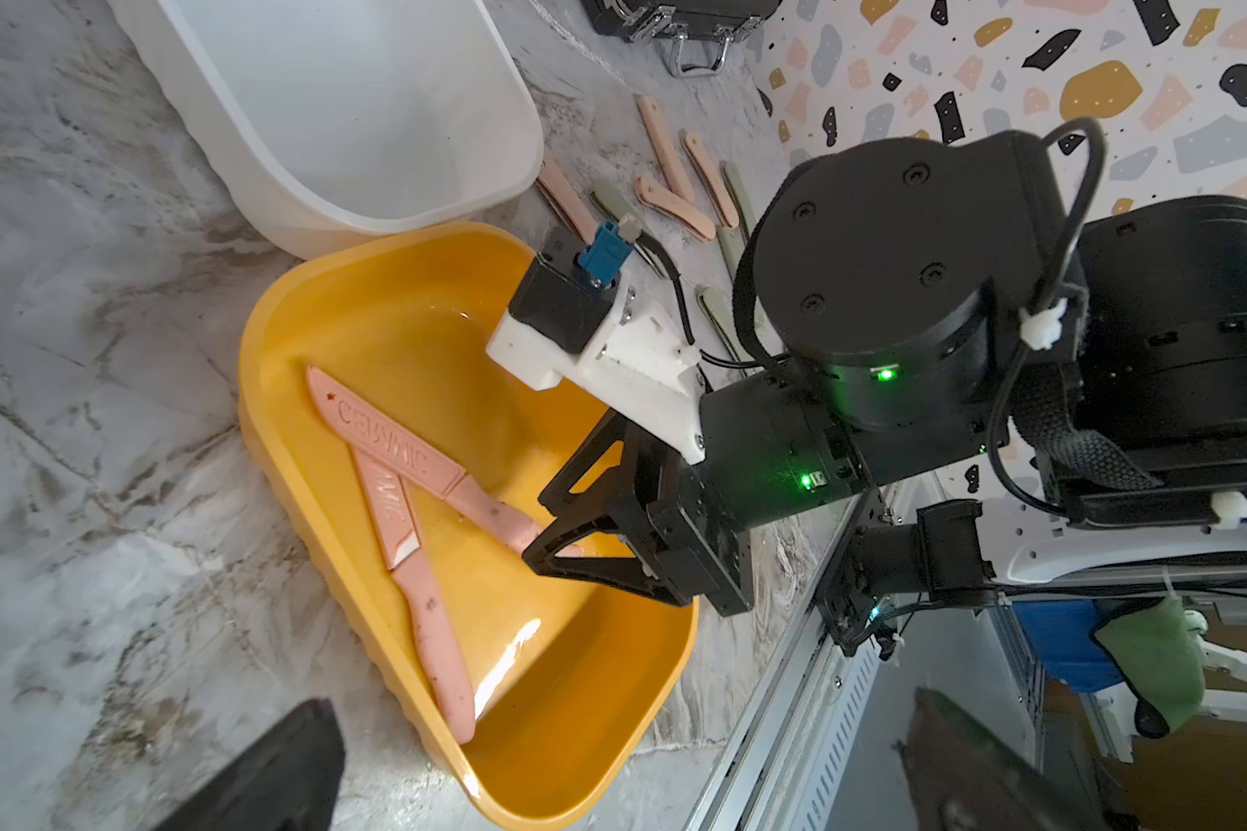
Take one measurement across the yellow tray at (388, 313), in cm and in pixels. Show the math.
Actual span: about 23.9 cm
Opposite edges: (344, 251), (598, 799)
Span in the image = sqrt((598 - 344)^2 + (799 - 251)^2) = 604 px
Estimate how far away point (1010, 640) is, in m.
0.895
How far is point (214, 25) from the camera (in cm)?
27.2
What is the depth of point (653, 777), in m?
0.351
